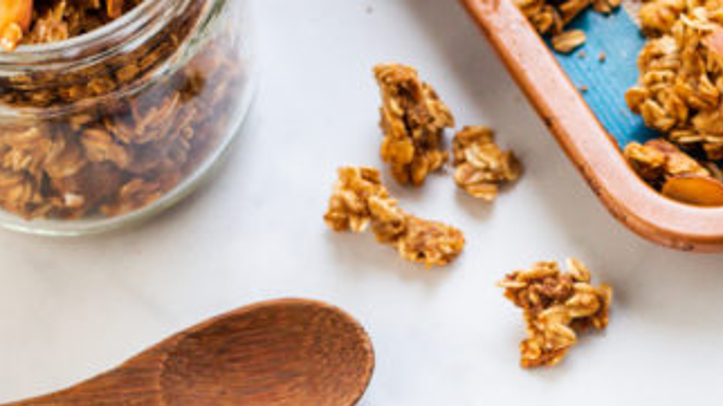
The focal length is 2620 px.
Question: In this image, is the scattered granola piece located at <389, 220> over 120 centimetres away from the camera? (Y/N)
Answer: N

Question: please estimate depth for the surface at <396, 398>
Answer: Roughly 48.9 centimetres

Question: How much is the distance from the scattered granola piece located at <389, 220> to the surface at <474, 180>?
Answer: Roughly 1.9 centimetres

Question: Estimate depth: the surface at <474, 180>.
Answer: Roughly 49.3 centimetres

Question: how far is the surface at <544, 97> from the surface at <719, 395> in real life
Answer: Roughly 6.4 centimetres

Question: Please report the distance between the lens and the surface at <719, 395>.
Answer: Roughly 48.7 centimetres

